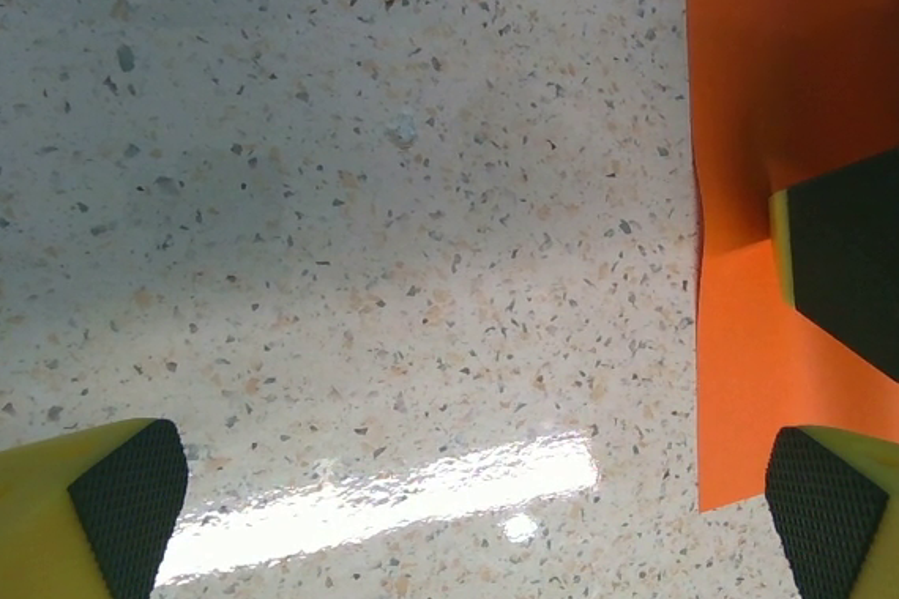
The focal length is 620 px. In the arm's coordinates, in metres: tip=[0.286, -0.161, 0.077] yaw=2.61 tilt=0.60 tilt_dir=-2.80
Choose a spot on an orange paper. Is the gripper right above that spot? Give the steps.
Orange paper: at (811, 60)
Going straight down, the gripper lands at: (367, 354)
Offset right in the picture ≈ 0.150 m
Offset up in the picture ≈ 0.087 m
Picture right, in the arm's axes = (cos(yaw), sin(yaw)) = (cos(2.61), sin(2.61)) = (-0.862, 0.507)
Picture up, in the arm's axes = (-sin(yaw), cos(yaw)) = (-0.507, -0.862)
Move = offset right × picture right + offset up × picture up = 0.150 × (-0.862, 0.507) + 0.087 × (-0.507, -0.862) = (-0.173, 0.001) m
Target = tip + move = (0.286, -0.161) + (-0.173, 0.001) = (0.113, -0.160) m
Length of the move = √((-0.173)² + 0.001²) = 0.173 m
Lined up (within 0.02 m)? 0.173 ≥ 0.02, so no
